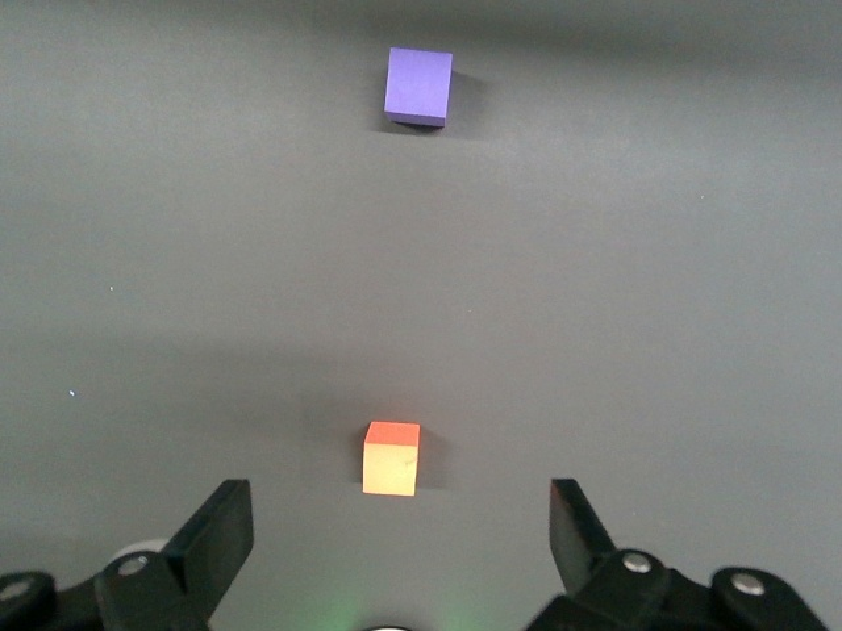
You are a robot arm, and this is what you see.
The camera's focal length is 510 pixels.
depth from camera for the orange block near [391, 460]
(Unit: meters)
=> 0.577m
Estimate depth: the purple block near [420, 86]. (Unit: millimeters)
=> 495mm
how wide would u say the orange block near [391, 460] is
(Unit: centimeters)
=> 6.4cm
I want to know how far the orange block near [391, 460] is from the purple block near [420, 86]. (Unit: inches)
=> 15.7in
